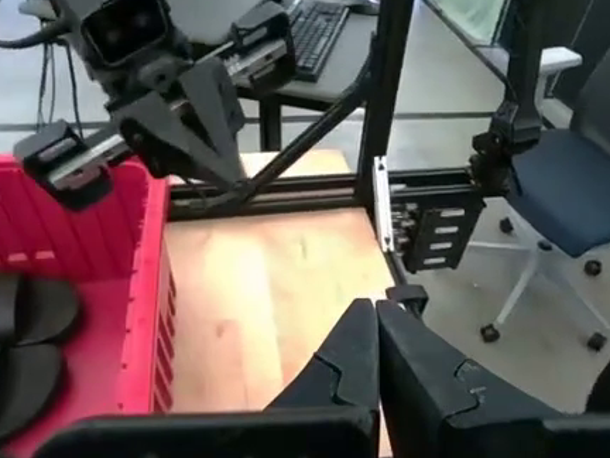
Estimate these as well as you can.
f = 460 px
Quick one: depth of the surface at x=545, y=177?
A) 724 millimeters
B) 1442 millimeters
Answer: B
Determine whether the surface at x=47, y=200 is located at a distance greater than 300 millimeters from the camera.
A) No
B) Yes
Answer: B
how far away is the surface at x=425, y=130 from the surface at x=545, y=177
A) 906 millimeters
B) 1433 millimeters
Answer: B
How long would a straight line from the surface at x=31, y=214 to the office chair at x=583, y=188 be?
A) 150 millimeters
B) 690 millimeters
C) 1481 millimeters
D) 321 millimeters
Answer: C
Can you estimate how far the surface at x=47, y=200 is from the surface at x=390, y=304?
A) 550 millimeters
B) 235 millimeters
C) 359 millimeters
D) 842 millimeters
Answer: A
